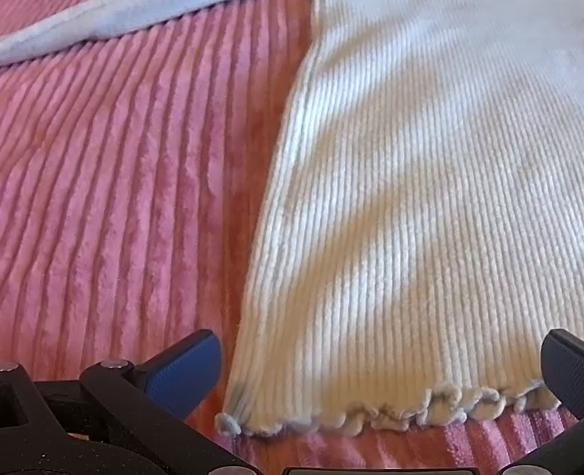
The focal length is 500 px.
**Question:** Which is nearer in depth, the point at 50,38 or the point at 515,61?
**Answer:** The point at 515,61.

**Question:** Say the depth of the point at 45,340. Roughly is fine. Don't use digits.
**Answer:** Nineteen centimetres.

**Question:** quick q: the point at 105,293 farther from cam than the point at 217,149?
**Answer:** No.

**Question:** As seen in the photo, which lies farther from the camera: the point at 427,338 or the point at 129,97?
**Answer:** The point at 129,97.

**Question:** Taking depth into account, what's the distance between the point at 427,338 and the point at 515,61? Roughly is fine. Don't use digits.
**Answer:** Twenty-two centimetres.

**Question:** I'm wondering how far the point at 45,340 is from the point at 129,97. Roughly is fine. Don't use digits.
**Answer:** Seventeen centimetres.

